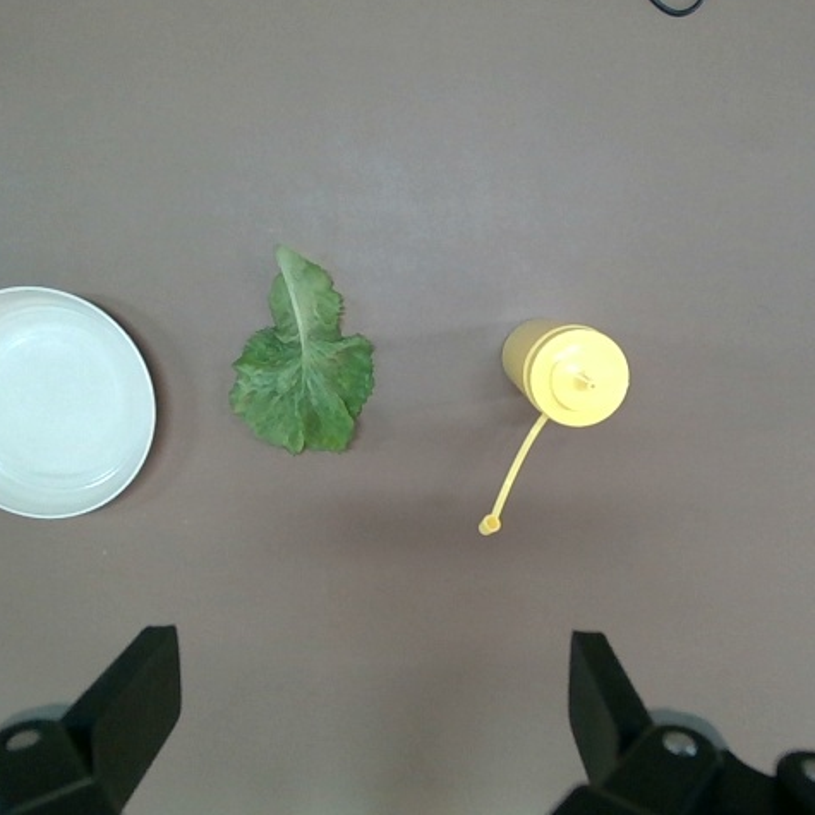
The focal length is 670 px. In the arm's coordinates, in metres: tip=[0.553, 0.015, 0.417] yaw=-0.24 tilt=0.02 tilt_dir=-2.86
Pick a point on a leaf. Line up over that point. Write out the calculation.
Leaf: pixel (301, 393)
Spot straight below the gripper: (414, 414)
Offset right in the picture ≈ -0.096 m
Offset up in the picture ≈ 0.021 m
Picture right, in the arm's axes = (cos(yaw), sin(yaw)) = (cos(-0.24), sin(-0.24)) = (0.971, -0.238)
Picture up, in the arm's axes = (-sin(yaw), cos(yaw)) = (0.238, 0.971)
Move = offset right × picture right + offset up × picture up = -0.096 × (0.971, -0.238) + 0.021 × (0.238, 0.971) = (-0.088, 0.043) m
New position = tip + move = (0.553, 0.015) + (-0.088, 0.043) = (0.465, 0.058) m
Length of the move = √((-0.088)² + 0.043²) = 0.098 m
Lined up before the move (within 0.02 m)? 0.098 ≥ 0.02, so no
